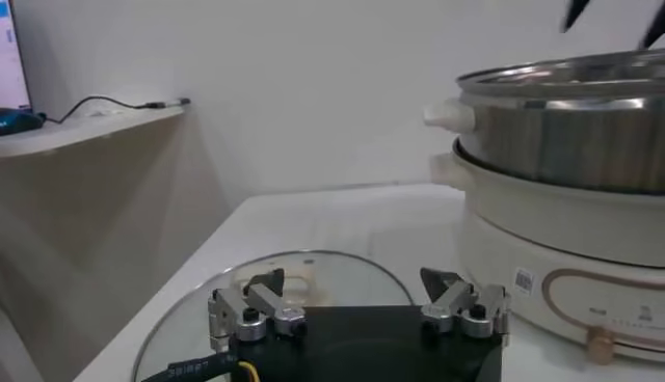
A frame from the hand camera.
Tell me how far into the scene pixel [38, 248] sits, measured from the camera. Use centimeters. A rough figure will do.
87 cm

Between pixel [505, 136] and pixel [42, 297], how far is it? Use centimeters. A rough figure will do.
119 cm

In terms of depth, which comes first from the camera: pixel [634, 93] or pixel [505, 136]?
Pixel [634, 93]

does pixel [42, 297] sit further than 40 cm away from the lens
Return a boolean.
True

